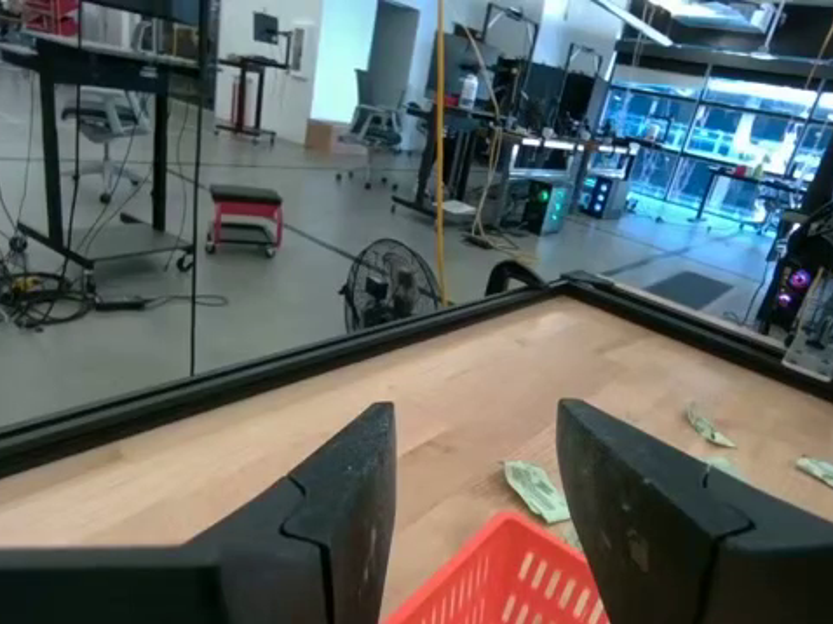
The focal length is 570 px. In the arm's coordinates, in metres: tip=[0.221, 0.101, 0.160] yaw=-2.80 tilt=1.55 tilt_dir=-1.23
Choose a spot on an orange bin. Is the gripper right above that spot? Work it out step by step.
Orange bin: pixel (514, 581)
Going straight down, the gripper lands: below the picture
Error right in the picture ≈ 0.064 m
Error up in the picture ≈ 0.105 m
Picture right, in the arm's axes = (cos(yaw), sin(yaw)) = (cos(-2.80), sin(-2.80)) = (-0.942, -0.335)
Picture up, in the arm's axes = (-sin(yaw), cos(yaw)) = (0.335, -0.942)
Move = error right × picture right + error up × picture up = 0.064 × (-0.942, -0.335) + 0.105 × (0.335, -0.942) = (-0.025, -0.120) m
New position = tip + move = (0.221, 0.101) + (-0.025, -0.120) = (0.196, -0.019) m
Length of the move = √((-0.025)² + (-0.120)²) = 0.123 m
Lined up (within 0.02 m)? 0.123 ≥ 0.02, so no
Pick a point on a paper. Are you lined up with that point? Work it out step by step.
Paper: pixel (527, 476)
Going straight down, the gripper lands: below the picture
Error right in the picture ≈ 0.098 m
Error up in the picture ≈ 0.228 m
Picture right, in the arm's axes = (cos(yaw), sin(yaw)) = (cos(-2.80), sin(-2.80)) = (-0.942, -0.335)
Picture up, in the arm's axes = (-sin(yaw), cos(yaw)) = (0.335, -0.942)
Move = error right × picture right + error up × picture up = 0.098 × (-0.942, -0.335) + 0.228 × (0.335, -0.942) = (-0.016, -0.248) m
New position = tip + move = (0.221, 0.101) + (-0.016, -0.248) = (0.205, -0.147) m
Length of the move = √((-0.016)² + (-0.248)²) = 0.249 m
Lined up (within 0.02 m)? 0.249 ≥ 0.02, so no
